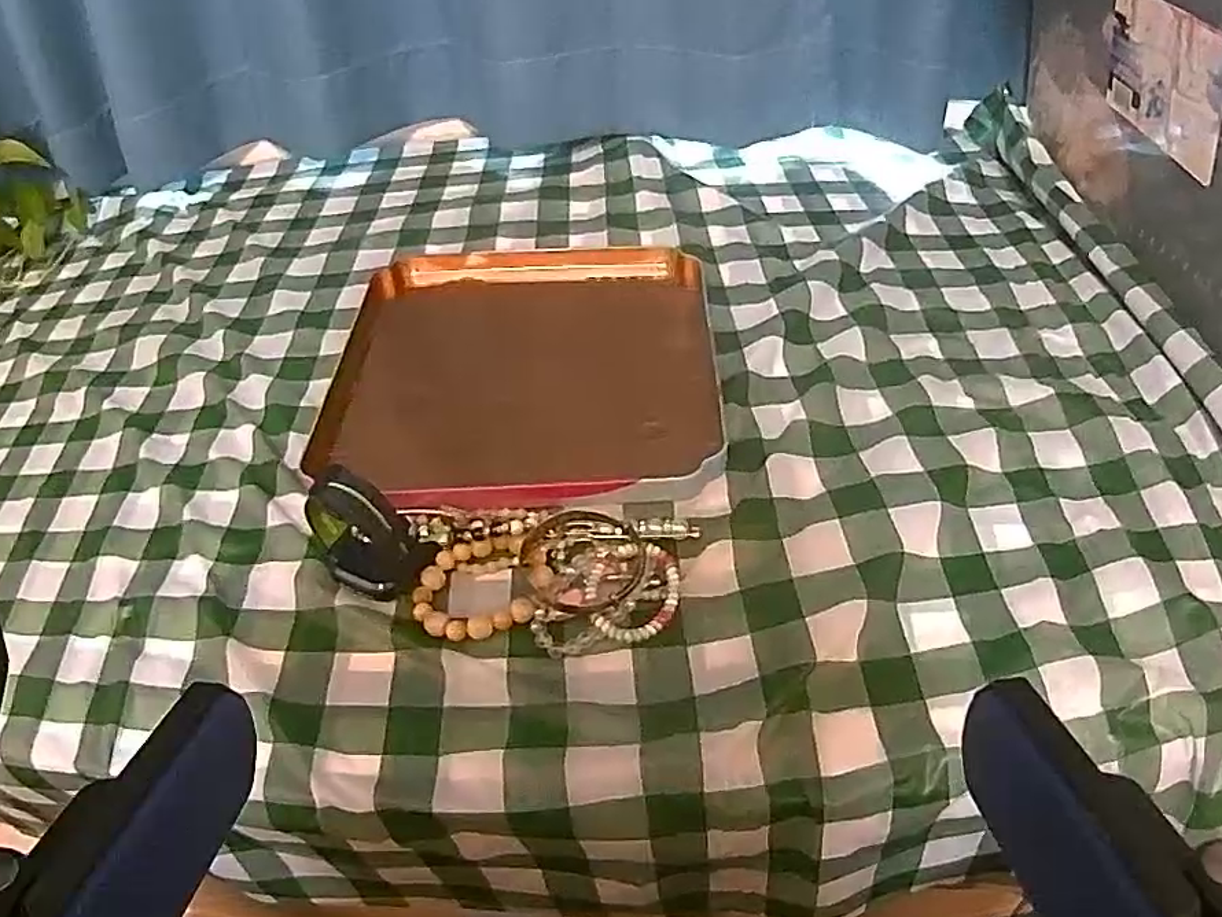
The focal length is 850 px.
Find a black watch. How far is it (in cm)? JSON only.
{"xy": [361, 533], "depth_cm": 40.7}
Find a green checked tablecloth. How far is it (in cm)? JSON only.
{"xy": [959, 498], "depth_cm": 44.4}
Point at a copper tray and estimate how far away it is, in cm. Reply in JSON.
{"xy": [526, 375], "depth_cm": 55.6}
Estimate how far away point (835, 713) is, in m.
0.362
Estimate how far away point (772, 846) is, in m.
0.348
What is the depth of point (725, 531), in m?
0.444
